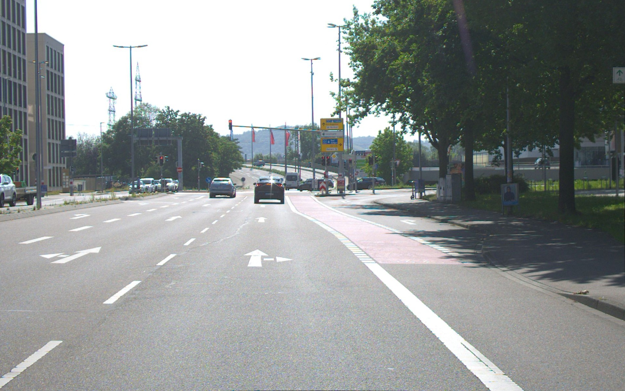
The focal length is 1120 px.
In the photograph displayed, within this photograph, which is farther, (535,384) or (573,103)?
(573,103)

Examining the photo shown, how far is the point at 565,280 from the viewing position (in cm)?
1665

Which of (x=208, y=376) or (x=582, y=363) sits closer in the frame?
(x=208, y=376)

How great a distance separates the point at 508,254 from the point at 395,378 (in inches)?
553

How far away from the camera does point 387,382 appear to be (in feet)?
27.4

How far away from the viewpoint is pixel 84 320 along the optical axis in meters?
11.8

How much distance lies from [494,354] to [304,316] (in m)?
3.08

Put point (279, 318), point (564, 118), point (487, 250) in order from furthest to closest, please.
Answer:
point (564, 118)
point (487, 250)
point (279, 318)

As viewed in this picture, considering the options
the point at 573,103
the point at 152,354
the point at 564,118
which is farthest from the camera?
the point at 564,118

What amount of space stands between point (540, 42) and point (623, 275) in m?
16.5

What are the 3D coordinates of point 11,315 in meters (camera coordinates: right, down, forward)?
(-3.26, 1.34, 12.14)

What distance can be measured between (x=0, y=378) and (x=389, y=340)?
3.71 meters

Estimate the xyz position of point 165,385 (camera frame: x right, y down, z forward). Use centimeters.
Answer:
(-106, 140, 812)

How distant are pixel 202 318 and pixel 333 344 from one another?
2557mm

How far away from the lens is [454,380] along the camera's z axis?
8542mm

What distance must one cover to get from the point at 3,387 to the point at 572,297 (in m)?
8.56

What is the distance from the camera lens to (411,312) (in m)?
12.6

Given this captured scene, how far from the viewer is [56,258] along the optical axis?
2004 centimetres

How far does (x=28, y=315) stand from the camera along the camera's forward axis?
12263 millimetres

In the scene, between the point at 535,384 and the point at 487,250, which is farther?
the point at 487,250

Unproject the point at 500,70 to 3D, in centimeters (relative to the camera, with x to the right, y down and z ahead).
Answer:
(641, -405, 3766)

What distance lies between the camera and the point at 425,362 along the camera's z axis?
9.32m

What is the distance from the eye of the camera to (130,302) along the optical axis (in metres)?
13.5
